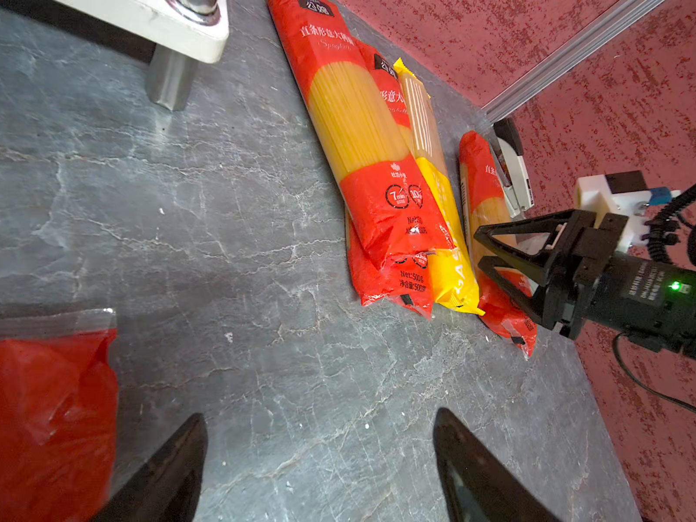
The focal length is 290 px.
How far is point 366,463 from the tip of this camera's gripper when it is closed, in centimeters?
13.0

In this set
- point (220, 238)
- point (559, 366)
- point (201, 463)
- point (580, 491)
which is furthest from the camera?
point (559, 366)

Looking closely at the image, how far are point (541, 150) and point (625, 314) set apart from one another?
0.50 meters

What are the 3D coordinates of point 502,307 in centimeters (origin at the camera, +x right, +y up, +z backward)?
(16.9, -4.8, -34.4)

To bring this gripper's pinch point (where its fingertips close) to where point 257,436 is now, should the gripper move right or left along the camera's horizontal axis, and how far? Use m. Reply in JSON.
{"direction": "left", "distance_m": 0.040}

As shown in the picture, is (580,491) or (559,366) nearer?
(580,491)

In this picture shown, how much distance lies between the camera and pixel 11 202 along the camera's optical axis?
12.1cm

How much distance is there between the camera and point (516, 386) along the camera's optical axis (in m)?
0.35

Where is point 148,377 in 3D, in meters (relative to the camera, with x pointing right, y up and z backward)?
(-0.097, -0.053, -0.134)

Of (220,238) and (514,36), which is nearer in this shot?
(220,238)

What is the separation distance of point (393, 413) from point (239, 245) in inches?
6.36

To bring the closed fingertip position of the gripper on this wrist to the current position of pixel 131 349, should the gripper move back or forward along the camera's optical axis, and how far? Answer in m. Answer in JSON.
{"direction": "forward", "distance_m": 0.040}

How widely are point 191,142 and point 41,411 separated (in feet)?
0.52

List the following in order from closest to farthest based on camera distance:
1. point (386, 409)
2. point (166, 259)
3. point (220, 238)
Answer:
point (166, 259), point (220, 238), point (386, 409)

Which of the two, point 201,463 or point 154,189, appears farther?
point 154,189

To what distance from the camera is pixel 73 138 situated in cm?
14.5

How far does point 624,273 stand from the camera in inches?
9.66

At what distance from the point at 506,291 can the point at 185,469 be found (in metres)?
0.33

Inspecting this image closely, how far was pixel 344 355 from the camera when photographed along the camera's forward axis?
21.4 cm

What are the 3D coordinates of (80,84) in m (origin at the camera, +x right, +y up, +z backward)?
(-0.156, 0.096, -0.156)

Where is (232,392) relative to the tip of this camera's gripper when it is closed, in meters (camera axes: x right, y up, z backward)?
(-0.054, -0.017, -0.063)

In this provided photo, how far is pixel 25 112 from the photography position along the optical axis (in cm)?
13.5

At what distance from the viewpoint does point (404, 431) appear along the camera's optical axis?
0.23 metres

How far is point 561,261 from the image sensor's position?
255 mm

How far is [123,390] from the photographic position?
0.13 metres

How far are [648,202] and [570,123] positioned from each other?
41.7 cm

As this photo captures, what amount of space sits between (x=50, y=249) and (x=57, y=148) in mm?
53
